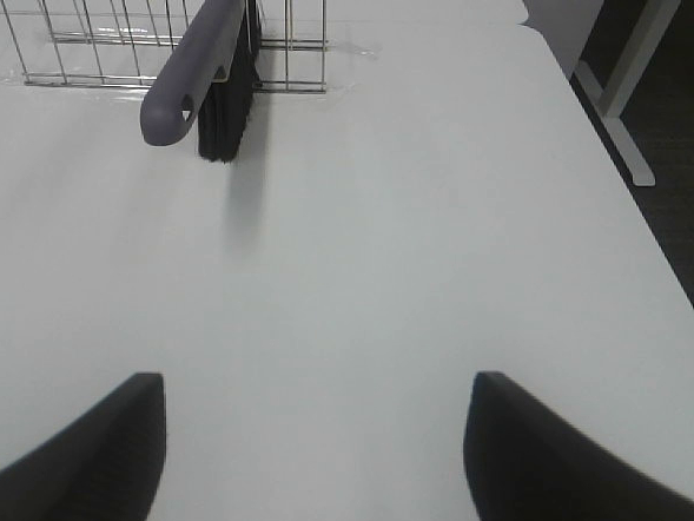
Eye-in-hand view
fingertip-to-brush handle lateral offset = 2.6 inches to the left
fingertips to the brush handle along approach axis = 11.6 inches
